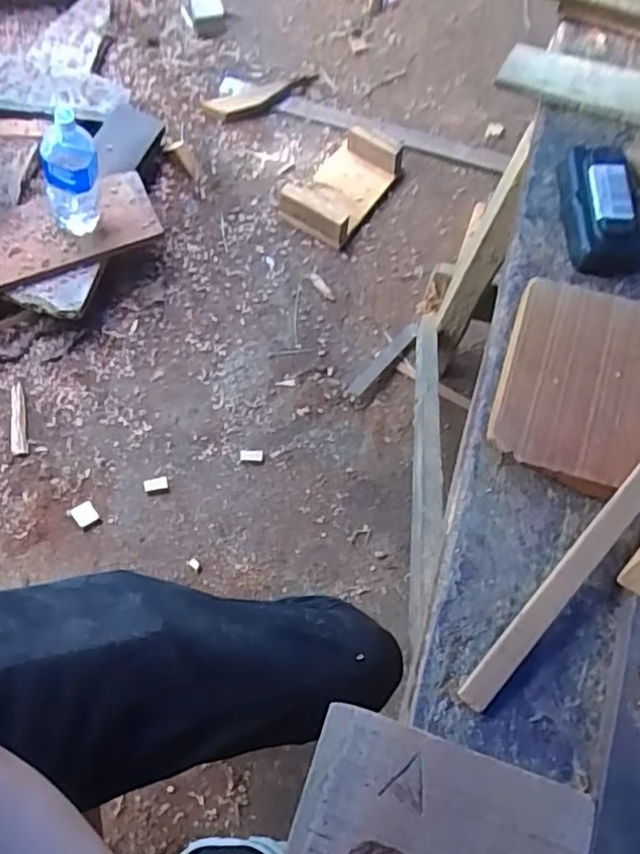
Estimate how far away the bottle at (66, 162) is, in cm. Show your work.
Edges: (61, 105), (80, 236)
Actual span ≈ 22.9 cm
Span in pixels = √((80 − 61)² + (236 − 105)²) = 132 px
Focal length ≈ 660 px
Distance = focal length × actual span ÷ span in pixels = 660 × 22.9 ÷ 132 = 114.5 cm
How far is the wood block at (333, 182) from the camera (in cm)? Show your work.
Edges: (381, 135), (302, 231)
Actual span ≈ 26.3 cm
Span in pixels = √((381 − 302)² + (231 − 135)²) = 124 px
Distance = focal length × actual span ÷ span in pixels = 660 × 26.3 ÷ 124 = 140.0 cm
